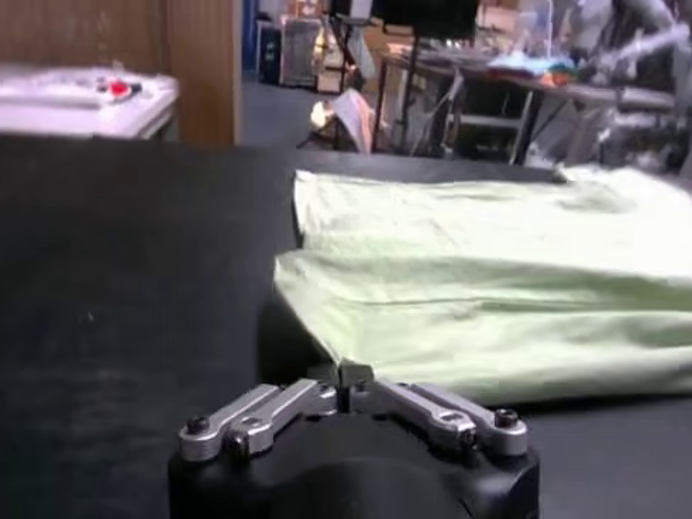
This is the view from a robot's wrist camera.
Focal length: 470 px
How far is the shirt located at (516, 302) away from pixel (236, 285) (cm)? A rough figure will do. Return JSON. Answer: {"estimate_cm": 18}
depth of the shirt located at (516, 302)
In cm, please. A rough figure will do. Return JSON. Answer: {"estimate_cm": 29}
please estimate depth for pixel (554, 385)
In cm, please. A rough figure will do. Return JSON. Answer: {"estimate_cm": 25}
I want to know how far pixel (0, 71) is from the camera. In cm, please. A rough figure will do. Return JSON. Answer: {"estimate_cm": 89}
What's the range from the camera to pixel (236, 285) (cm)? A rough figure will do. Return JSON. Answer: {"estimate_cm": 30}
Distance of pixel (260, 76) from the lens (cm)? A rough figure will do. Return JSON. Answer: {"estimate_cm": 622}
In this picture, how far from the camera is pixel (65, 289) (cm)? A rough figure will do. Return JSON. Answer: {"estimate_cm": 27}
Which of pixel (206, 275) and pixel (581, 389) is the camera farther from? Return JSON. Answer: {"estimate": "pixel (206, 275)"}
